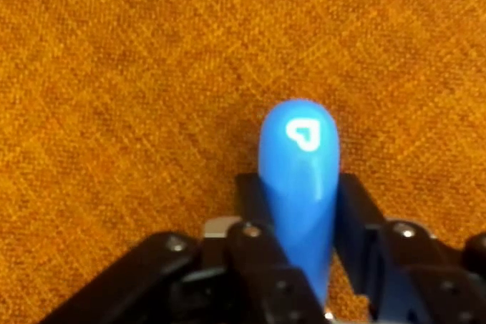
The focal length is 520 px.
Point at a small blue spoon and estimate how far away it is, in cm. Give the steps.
Location: (298, 155)
Endpoints: (268, 202), (334, 202)
Apparent size = 334 - 268 = 66 px
Physical size ~ 1.9 cm
Depth = focal length * physical size / apparent size = 520 * 1.9 / 66 = 15.0 cm
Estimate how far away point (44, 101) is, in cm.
18.1
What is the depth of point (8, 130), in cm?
17.9
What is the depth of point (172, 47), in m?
0.183
